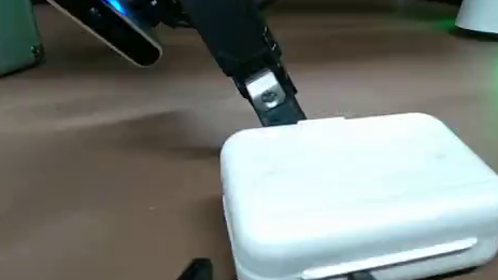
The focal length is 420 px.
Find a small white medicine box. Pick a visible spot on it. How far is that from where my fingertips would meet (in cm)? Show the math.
Where the fingertips would meet: pixel (284, 278), depth ~ 15.6 cm
Small white medicine box: pixel (329, 198), depth ~ 15.1 cm
Forward = object depth - fingertip depth = 15.1 - 15.6 = -0.5 cm
Right of the fingertips ~ 1.7 cm
Down from the fingertips ~ -3.0 cm
Straight-line distance = sqrt(forward**2 + right**2 + down**2) = sqrt((-0.5)**2 + 1.7**2 + (-3.0)**2) = 3.5 cm
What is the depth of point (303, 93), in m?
0.40
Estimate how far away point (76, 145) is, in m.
0.29
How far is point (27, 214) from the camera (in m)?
0.21
